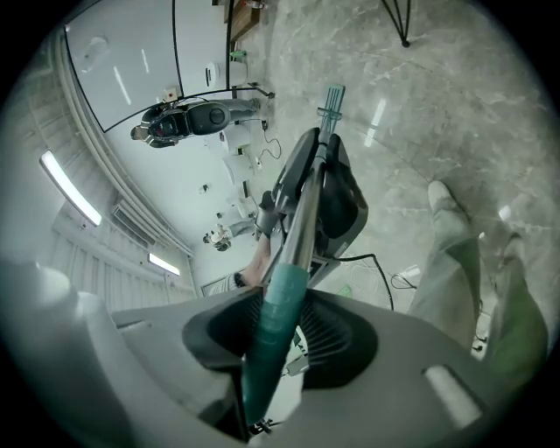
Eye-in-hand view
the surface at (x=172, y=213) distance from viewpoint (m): 2.81
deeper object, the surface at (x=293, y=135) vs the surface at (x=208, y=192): surface at (x=208, y=192)
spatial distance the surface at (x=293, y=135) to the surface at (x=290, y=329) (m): 1.25
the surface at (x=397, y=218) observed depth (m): 0.53
